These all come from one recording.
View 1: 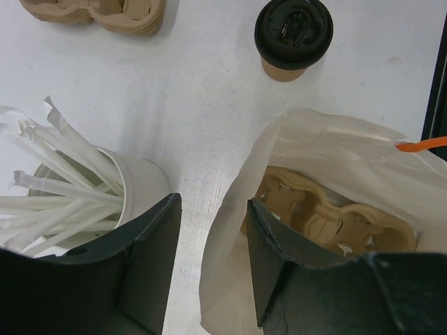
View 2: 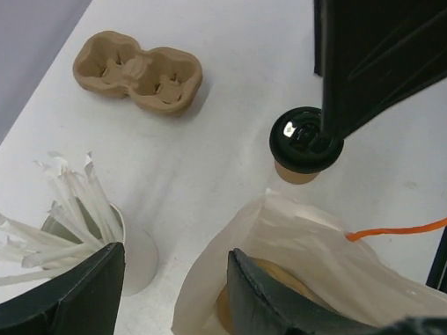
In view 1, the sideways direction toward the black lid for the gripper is right.
